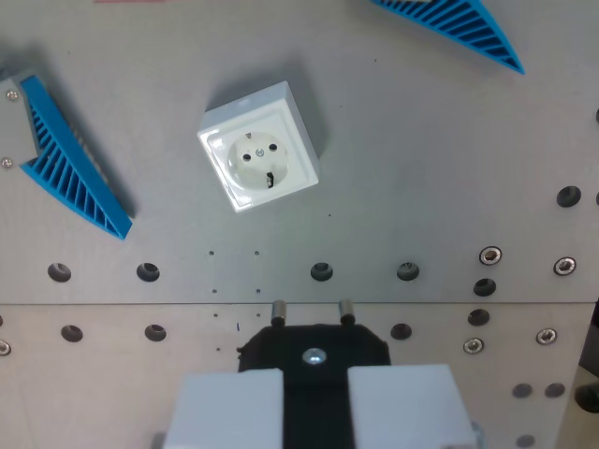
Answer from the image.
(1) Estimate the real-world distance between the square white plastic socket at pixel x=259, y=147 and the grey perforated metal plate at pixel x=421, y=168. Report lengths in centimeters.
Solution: 12.6 centimeters
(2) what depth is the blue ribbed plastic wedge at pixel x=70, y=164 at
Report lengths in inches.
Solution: 14.9 inches
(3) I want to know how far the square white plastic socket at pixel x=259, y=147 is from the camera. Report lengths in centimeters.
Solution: 37.4 centimeters
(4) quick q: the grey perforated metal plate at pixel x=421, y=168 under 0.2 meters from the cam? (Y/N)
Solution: N
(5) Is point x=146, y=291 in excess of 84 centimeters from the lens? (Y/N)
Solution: N
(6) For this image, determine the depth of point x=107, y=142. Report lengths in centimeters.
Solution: 40.3 centimeters
